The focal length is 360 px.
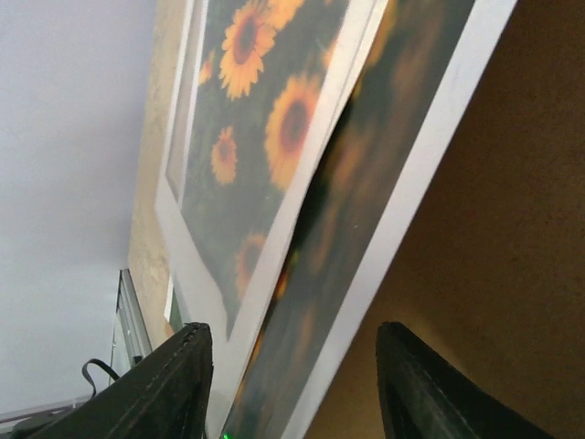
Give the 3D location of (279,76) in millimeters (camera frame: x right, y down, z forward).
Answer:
(-7, -74, 188)

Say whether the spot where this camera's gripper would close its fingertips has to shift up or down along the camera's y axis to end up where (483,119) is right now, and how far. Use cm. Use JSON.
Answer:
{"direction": "up", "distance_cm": 6.0}

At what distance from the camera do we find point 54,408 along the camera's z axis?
26.06 inches

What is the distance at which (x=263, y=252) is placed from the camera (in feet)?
0.61

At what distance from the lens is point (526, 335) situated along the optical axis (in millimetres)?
86

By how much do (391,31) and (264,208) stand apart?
10.4 centimetres

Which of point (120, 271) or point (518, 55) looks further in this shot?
point (120, 271)

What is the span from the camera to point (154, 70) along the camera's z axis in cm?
47.2

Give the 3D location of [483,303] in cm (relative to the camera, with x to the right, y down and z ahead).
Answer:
(5.1, 2.3, 9.5)

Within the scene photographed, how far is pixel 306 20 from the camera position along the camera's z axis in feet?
0.55

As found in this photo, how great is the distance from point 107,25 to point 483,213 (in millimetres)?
581

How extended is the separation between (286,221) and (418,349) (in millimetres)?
97

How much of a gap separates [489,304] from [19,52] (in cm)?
60.7

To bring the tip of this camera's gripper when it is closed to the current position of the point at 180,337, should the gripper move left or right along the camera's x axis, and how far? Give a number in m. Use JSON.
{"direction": "left", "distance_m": 0.027}

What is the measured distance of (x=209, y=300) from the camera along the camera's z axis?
0.26 metres

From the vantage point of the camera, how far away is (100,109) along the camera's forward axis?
53.5 cm

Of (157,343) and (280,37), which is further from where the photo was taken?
(157,343)

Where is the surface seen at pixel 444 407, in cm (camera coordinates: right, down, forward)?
(2.6, 3.3, 6.1)

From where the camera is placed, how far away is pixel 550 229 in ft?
0.27

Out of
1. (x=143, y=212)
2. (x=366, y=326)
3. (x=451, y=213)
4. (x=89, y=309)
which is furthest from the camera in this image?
(x=89, y=309)

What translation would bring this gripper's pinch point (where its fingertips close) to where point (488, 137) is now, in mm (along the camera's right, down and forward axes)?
(52, -55, 0)

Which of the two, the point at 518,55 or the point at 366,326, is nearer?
the point at 518,55

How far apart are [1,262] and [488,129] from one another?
0.68 metres

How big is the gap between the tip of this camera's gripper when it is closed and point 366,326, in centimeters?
4.3

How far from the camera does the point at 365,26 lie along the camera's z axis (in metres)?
0.13

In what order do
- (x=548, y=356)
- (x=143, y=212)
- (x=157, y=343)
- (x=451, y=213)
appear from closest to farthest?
(x=548, y=356), (x=451, y=213), (x=157, y=343), (x=143, y=212)
